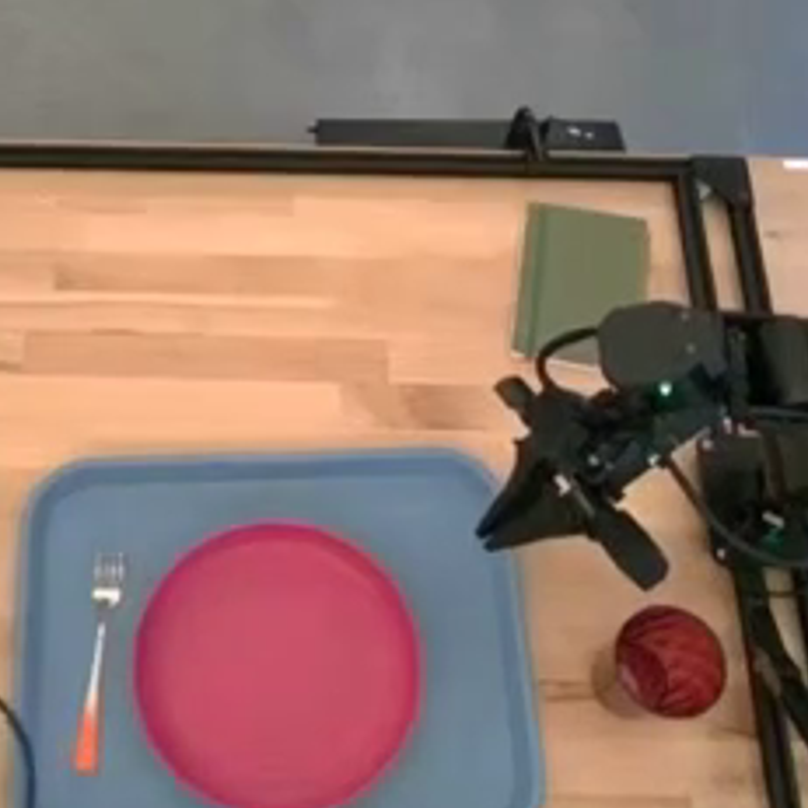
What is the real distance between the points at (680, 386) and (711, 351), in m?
0.030
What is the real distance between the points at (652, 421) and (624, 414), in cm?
1.9
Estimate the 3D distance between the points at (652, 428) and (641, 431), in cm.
1.2
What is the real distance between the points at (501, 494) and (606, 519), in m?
0.096
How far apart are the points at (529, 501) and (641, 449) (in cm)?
10.0
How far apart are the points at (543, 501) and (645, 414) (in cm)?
9.5
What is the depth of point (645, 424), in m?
0.786
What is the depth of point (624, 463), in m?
0.792
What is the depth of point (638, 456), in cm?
79.1
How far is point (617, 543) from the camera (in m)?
0.748
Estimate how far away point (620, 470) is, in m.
0.794
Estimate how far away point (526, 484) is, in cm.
83.5
